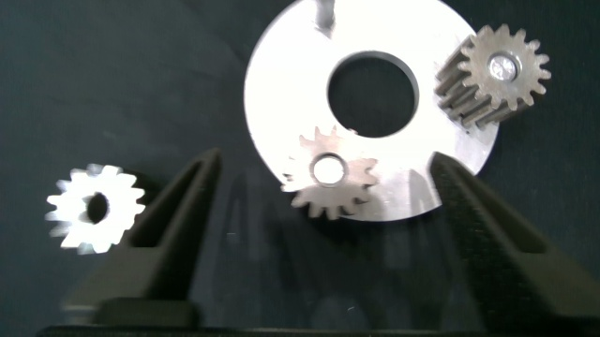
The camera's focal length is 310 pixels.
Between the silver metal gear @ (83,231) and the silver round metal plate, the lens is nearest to the silver metal gear.
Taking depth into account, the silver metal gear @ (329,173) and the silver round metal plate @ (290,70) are 7 cm apart.
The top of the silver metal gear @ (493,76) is 3 cm above the table.
